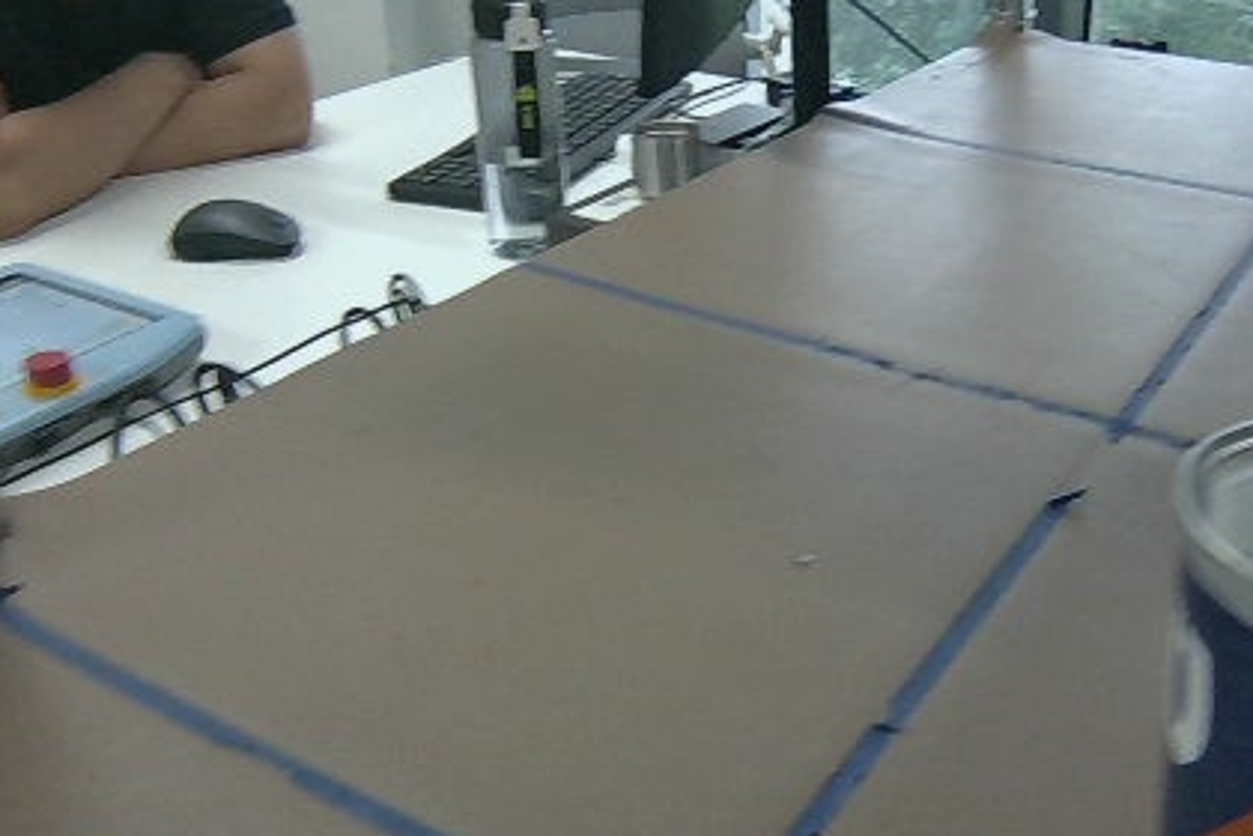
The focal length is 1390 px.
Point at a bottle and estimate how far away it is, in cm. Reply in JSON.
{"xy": [517, 97], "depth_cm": 110.6}
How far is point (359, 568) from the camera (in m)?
0.593
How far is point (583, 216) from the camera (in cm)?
109.8
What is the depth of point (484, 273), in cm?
114.5
